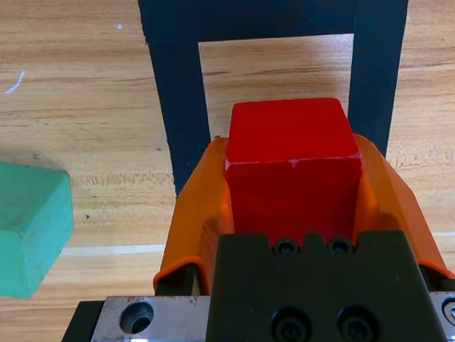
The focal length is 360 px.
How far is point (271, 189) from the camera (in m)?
0.11
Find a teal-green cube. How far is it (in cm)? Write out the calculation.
Location: (22, 208)
Edges: (22, 166), (22, 297)
Size in pixels = 297 - 166 = 131 px
True size ≈ 5.7 cm
Distance from the camera = focal length · true size / size in pixels = 360 · 5.7 / 131 = 15.7 cm
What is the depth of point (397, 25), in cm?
14.3
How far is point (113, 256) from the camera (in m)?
0.20
